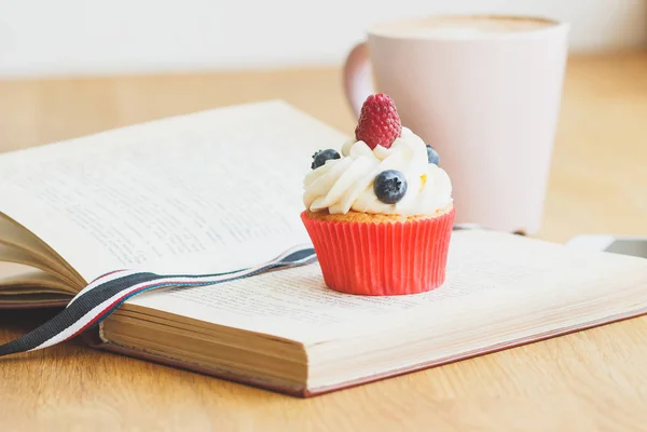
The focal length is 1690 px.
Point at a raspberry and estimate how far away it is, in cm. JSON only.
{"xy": [379, 121], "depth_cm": 73.3}
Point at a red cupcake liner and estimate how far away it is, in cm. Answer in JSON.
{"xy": [382, 254], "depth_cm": 72.7}
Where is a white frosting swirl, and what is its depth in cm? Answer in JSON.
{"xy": [363, 171], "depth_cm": 72.8}
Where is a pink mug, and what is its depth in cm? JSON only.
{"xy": [473, 105], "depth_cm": 86.3}
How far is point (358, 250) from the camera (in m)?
0.73
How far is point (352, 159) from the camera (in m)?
0.73
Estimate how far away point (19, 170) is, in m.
0.81
